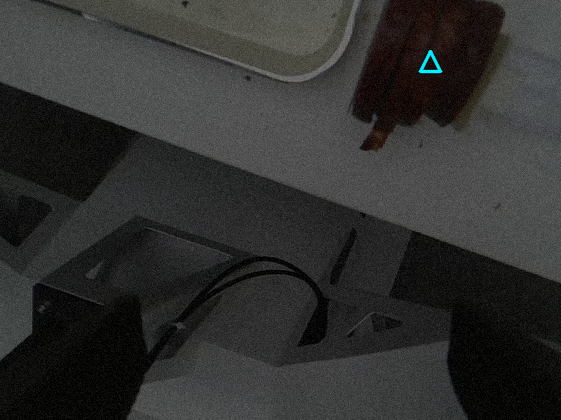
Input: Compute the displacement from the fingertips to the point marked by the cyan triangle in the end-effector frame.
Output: right by 2 inches / up by 2 inches / forward by 3 inches
